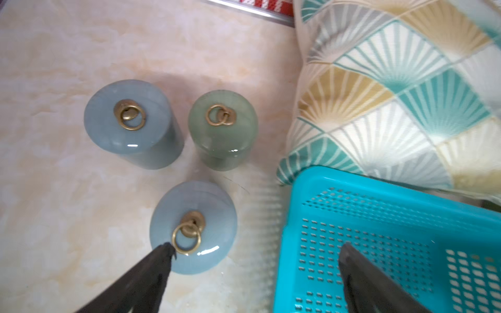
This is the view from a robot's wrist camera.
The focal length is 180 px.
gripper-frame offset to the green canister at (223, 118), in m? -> Measured from the fingertips in the tool frame, the green canister at (223, 118) lies 0.03 m to the left, 0.04 m up and 0.12 m forward.
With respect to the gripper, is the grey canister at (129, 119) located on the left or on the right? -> From what I can see, left.
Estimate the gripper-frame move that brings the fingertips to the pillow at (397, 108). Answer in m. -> Using the gripper's own axes, the move from the fingertips to the pillow at (397, 108) is 0.14 m to the right, 0.05 m up and 0.11 m forward.
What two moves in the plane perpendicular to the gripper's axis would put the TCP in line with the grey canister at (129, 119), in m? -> Aligning the claw with the grey canister at (129, 119) in the end effector's frame takes 0.12 m to the left and 0.04 m up.
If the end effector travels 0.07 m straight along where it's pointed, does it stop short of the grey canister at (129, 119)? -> Yes
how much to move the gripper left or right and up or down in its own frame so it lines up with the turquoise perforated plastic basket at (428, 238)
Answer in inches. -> Go 12 in to the right and 7 in down.
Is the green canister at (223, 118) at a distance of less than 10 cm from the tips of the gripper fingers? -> No
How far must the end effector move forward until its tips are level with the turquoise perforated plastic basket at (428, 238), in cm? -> 15 cm.
